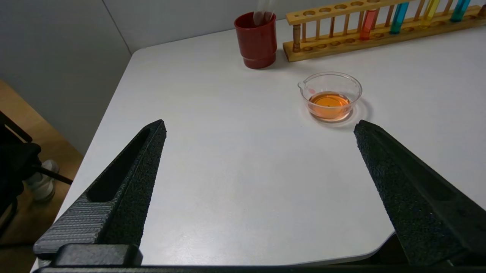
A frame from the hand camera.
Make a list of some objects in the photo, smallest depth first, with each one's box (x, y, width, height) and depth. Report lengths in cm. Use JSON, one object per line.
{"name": "clear glass dish", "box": [298, 72, 64, 50], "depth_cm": 40.6}
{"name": "test tube", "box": [360, 9, 17, 31], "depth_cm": 46.7}
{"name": "test tube", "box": [390, 2, 19, 32], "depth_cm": 47.0}
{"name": "red cup", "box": [234, 12, 43, 57], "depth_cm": 47.6}
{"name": "wooden test tube rack", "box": [283, 0, 203, 62], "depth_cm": 51.0}
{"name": "white shoe", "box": [25, 160, 34, 42], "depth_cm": 139.2}

